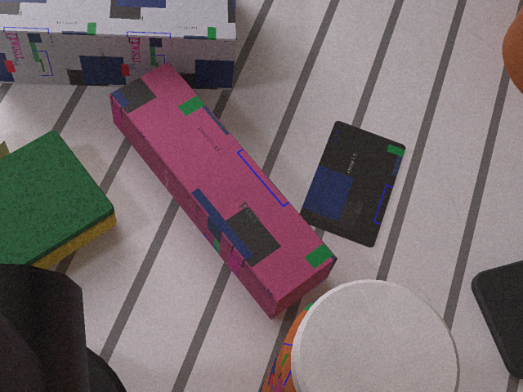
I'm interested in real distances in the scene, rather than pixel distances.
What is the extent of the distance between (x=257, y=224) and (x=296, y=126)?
0.106 meters

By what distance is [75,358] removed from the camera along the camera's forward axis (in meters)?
0.294

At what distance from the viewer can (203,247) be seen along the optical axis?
1.527ft

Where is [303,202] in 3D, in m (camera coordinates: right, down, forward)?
(0.029, 0.004, 0.487)

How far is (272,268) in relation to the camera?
425 mm

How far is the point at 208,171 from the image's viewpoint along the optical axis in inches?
17.66

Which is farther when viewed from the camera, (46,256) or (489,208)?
(489,208)

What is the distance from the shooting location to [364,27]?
560mm

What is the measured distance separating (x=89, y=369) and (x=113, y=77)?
0.210 metres

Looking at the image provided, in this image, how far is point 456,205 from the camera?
0.498 metres

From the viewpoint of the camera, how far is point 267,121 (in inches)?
20.18

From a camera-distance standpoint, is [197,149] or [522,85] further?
[522,85]

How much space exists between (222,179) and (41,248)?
4.59 inches

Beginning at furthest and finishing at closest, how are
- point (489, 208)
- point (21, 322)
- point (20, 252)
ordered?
point (489, 208) → point (20, 252) → point (21, 322)

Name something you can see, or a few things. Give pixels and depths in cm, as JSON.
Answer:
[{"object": "card", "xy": [353, 184], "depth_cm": 49.6}]

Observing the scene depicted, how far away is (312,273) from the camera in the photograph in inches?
16.75

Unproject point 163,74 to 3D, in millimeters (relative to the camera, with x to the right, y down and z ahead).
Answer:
(-65, -81, 477)

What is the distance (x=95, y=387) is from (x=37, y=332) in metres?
0.118
